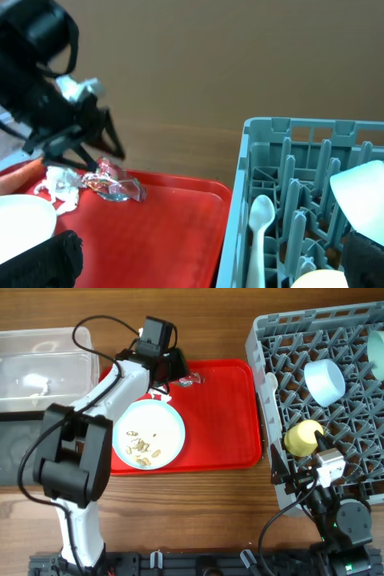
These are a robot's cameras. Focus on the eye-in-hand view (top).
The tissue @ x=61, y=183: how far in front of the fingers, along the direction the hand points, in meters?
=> roughly 0.286 meters
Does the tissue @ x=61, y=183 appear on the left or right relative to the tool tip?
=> left
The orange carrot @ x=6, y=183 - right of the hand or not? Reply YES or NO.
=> NO
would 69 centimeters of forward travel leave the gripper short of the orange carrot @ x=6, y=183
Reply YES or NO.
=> NO
